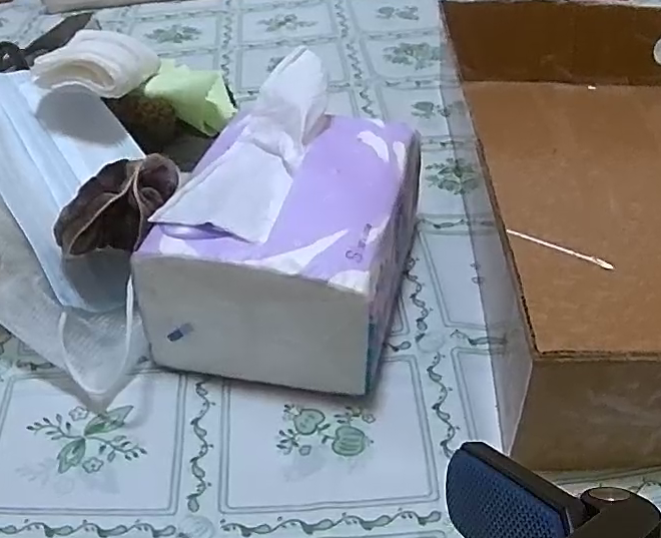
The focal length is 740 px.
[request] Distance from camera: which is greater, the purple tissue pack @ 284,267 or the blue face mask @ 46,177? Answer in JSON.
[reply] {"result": "blue face mask"}
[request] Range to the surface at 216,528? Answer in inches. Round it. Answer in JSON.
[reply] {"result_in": 11}
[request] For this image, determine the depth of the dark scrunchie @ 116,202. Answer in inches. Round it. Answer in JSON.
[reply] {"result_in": 12}
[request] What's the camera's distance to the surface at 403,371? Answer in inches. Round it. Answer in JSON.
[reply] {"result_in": 13}
